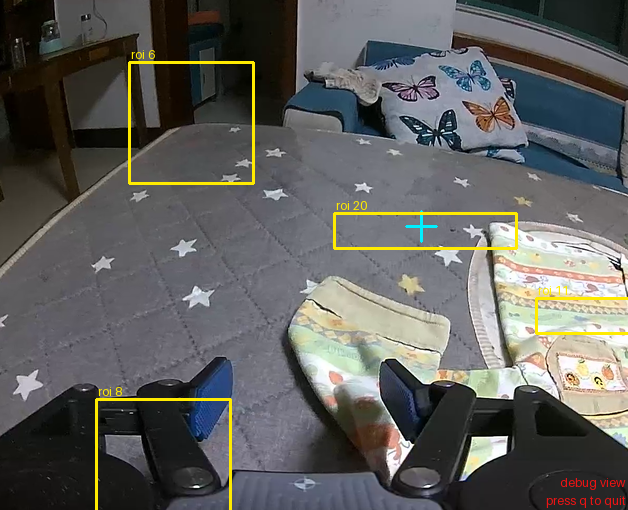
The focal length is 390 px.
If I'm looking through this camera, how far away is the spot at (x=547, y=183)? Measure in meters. 0.504
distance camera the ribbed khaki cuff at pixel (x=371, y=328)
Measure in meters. 0.269
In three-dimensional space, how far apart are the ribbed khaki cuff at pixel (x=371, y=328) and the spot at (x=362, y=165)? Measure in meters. 0.284
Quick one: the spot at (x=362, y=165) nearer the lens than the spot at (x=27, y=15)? Yes.
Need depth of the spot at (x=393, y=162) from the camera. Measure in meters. 0.512
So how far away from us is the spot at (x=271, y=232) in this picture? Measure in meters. 0.366
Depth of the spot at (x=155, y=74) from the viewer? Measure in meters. 2.005
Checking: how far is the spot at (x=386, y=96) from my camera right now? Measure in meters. 1.422
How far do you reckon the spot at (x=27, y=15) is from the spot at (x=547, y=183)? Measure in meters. 3.220
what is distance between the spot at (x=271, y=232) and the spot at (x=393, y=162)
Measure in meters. 0.232
